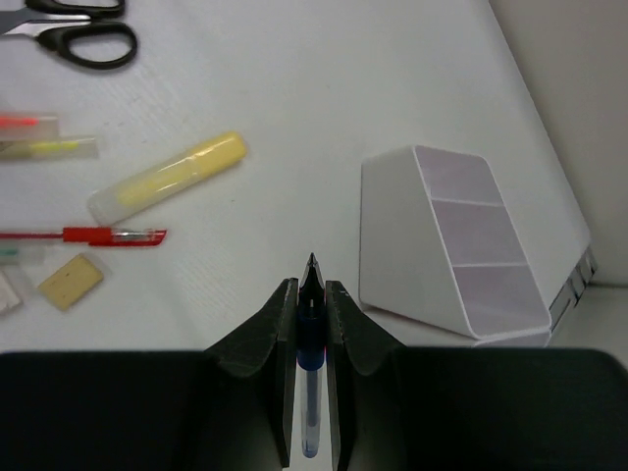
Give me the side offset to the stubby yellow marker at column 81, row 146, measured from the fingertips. With respect to the gripper tips, the lateral displacement of the stubby yellow marker at column 81, row 146 is 15.8 centimetres left.
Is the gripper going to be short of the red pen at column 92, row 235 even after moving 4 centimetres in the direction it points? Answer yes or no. yes
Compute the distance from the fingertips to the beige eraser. Measured from the fingertips, the beige eraser is 18.5 centimetres away.
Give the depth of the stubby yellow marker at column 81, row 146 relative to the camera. Seen from the camera, the stubby yellow marker at column 81, row 146 lies at a depth of 26.2 centimetres.
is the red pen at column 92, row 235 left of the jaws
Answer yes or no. yes
